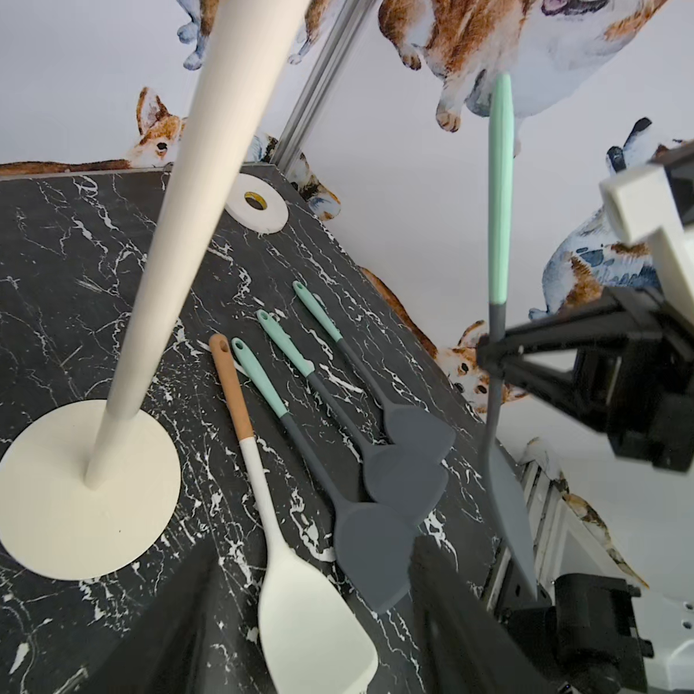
Q1. camera to the spatulas @ (x=374, y=547) distance pls
Use centimetres. Number only.
A1. 40.6

Q2. Tell me the sideways offset of the spatulas @ (x=374, y=547) relative to the end effector. Use centimetres. Number only. Positive means left.
A2. -5.9

